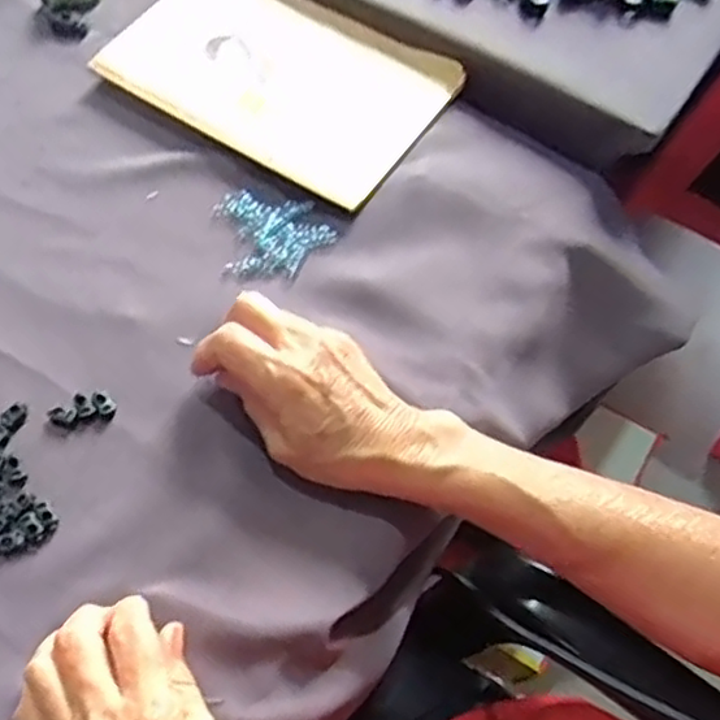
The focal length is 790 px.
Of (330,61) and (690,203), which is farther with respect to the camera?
(690,203)

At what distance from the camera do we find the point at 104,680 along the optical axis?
0.998 ft

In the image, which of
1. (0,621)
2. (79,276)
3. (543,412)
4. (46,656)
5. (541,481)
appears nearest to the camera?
(46,656)

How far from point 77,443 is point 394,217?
0.238m

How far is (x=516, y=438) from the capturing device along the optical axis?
0.509 m

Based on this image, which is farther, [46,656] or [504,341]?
[504,341]

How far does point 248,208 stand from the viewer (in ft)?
1.647

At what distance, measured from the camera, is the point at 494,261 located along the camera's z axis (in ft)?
1.659

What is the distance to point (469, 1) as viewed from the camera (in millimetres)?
593

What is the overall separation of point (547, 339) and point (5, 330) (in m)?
0.326

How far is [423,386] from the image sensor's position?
0.452 m

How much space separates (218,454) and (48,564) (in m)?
0.105

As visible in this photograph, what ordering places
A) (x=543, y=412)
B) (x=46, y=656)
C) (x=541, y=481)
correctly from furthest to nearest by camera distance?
(x=543, y=412) → (x=541, y=481) → (x=46, y=656)

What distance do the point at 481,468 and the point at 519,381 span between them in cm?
11.7

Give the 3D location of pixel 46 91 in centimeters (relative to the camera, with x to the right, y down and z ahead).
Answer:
(-21.5, -18.3, 53.8)

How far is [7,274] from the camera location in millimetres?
457

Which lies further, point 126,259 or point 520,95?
point 520,95

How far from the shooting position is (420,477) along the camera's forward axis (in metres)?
0.394

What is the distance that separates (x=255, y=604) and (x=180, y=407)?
4.70 inches

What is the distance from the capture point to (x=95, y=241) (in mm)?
478

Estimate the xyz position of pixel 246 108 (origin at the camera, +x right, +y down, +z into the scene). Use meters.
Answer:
(-0.077, -0.164, 0.540)

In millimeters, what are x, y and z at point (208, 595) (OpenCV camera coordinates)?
(-72, 113, 365)

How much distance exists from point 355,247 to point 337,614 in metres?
0.221
